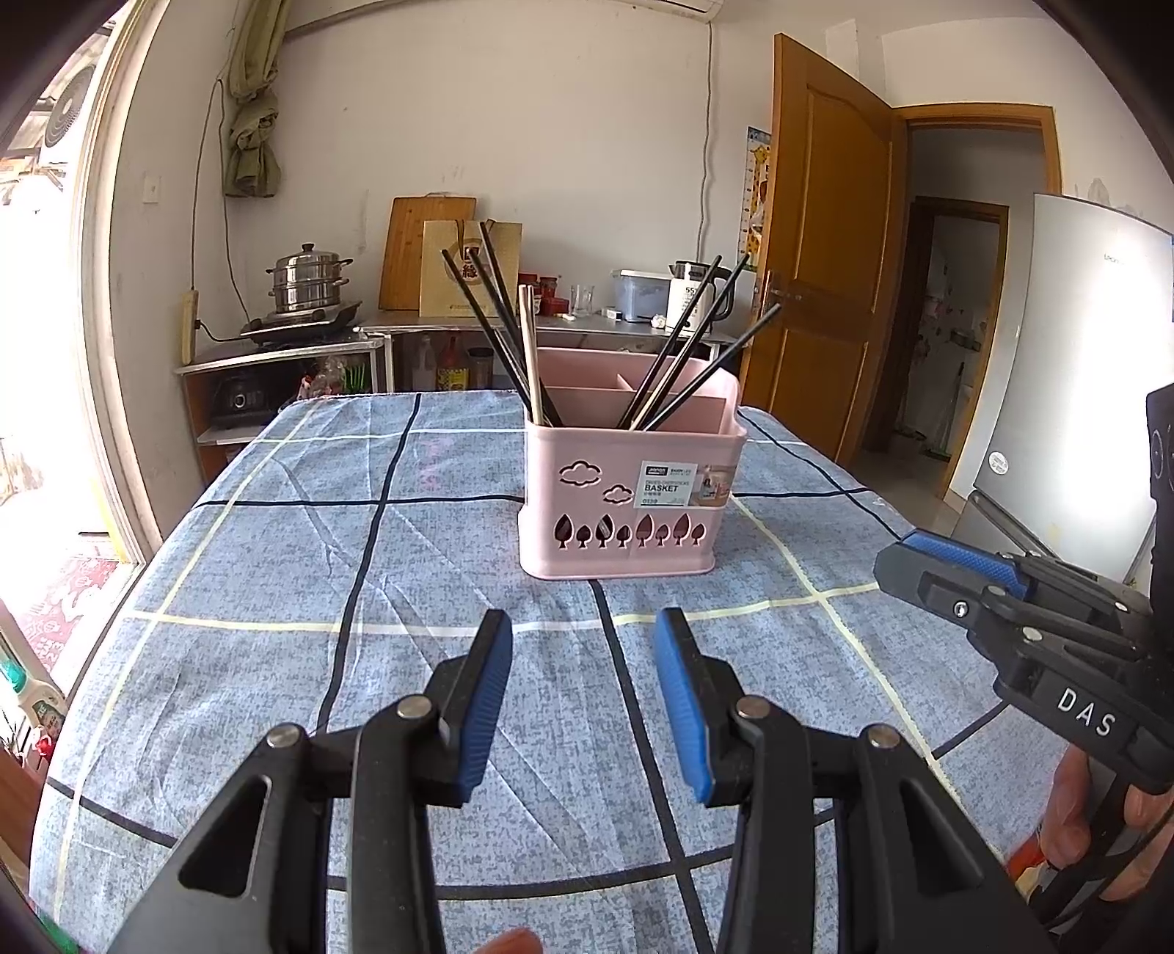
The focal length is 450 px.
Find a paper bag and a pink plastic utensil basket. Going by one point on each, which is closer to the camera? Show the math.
Paper bag: at (442, 299), depth ≈ 127.0 cm
Pink plastic utensil basket: at (613, 501), depth ≈ 29.6 cm
Comparison: 29.6 < 127.0
Answer: pink plastic utensil basket
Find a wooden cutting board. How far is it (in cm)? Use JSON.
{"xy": [409, 213], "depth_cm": 129.3}
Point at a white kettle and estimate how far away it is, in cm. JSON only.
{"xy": [687, 273], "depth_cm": 123.3}
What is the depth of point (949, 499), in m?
2.235
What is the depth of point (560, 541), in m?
0.307
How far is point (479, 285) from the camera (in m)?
1.288
